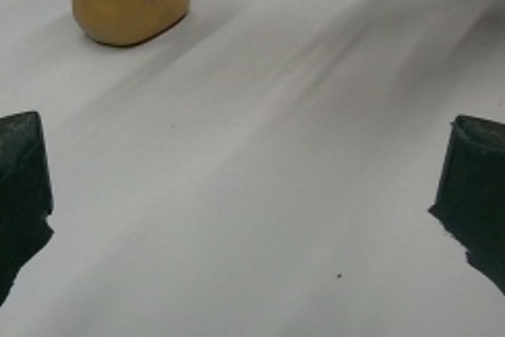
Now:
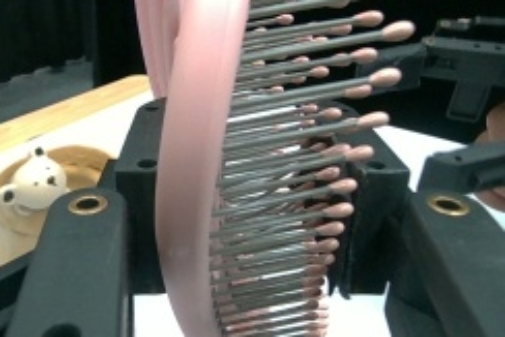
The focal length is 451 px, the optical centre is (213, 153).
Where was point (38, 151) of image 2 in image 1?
out of view
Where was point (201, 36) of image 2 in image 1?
out of view
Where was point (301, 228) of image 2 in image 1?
out of view
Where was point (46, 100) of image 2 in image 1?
out of view
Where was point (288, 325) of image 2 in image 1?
out of view
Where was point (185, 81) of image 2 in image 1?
out of view
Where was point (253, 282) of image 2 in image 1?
out of view
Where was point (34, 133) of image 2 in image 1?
out of view
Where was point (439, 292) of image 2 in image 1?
on the gripper
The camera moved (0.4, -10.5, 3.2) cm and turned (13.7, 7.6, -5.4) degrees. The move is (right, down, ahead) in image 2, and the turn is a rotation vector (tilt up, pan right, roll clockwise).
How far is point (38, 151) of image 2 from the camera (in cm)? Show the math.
In image 1: out of view, so can't triangulate
Depth ~ 23.9 cm
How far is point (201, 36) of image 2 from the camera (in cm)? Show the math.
In image 1: out of view, so can't triangulate
Depth ~ 6.4 cm
